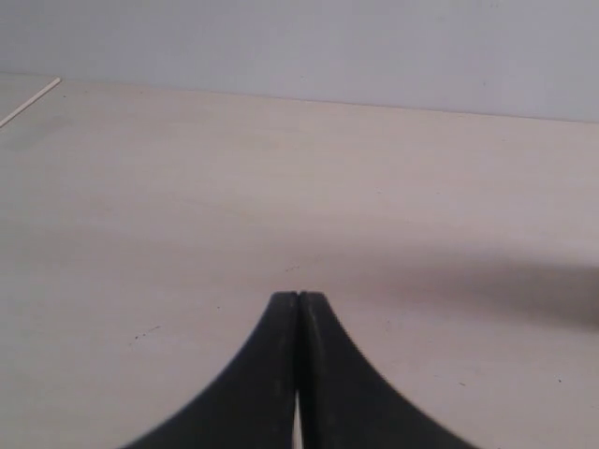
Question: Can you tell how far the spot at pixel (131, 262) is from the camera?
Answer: Around 380 mm.

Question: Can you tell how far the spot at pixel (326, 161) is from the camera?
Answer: Around 529 mm.

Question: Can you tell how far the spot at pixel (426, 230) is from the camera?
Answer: Around 436 mm.

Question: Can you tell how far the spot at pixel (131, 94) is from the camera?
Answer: Around 645 mm.

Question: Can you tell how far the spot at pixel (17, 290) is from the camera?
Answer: Around 350 mm.

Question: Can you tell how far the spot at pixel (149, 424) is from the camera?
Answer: Around 274 mm.

